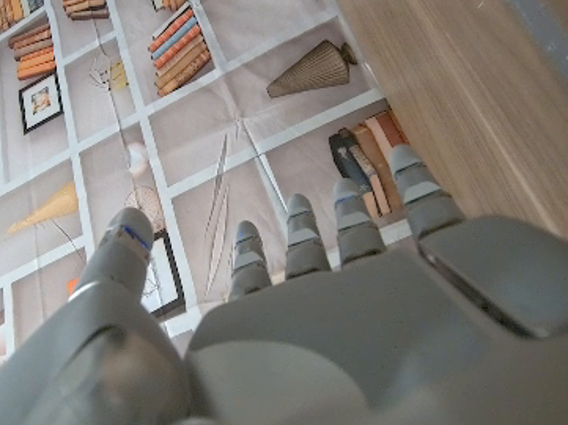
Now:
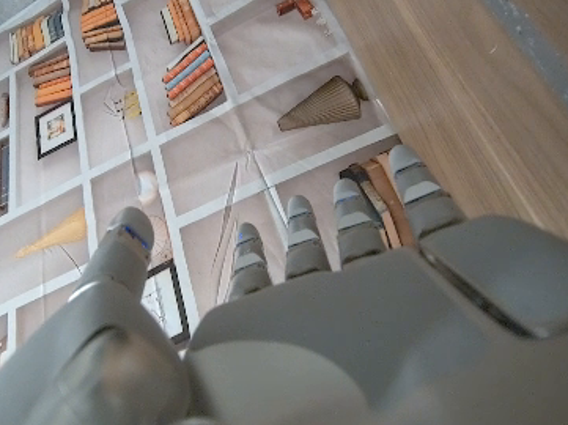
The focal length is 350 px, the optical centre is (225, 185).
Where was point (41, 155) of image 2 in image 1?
[27, 129]
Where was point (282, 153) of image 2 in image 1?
[272, 120]
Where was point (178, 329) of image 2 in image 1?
[173, 296]
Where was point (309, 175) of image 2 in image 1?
[298, 141]
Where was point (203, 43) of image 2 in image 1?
[189, 9]
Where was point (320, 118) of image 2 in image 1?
[309, 84]
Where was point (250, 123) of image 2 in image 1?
[240, 90]
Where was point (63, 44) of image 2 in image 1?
[43, 14]
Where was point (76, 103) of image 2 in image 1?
[60, 75]
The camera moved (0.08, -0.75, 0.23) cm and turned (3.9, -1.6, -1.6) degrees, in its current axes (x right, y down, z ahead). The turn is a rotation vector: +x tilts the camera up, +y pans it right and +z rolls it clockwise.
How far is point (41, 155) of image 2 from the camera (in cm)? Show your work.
Same point in image 1: (27, 129)
Lens distortion: small
With the camera's turn undone = (27, 129) rotated by (-3.9, 1.6, 1.6) degrees = (43, 149)
Parallax in y = 149 − 155 = -6 px, too small to triangulate
Depth ≈ 68.5 cm
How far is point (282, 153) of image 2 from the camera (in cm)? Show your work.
Same point in image 1: (272, 120)
Lens distortion: small
With the camera's turn undone = (272, 120) rotated by (-3.9, 1.6, 1.6) degrees = (283, 146)
Parallax in y = 146 − 153 = -7 px, too small to triangulate
Depth ≈ 51.7 cm
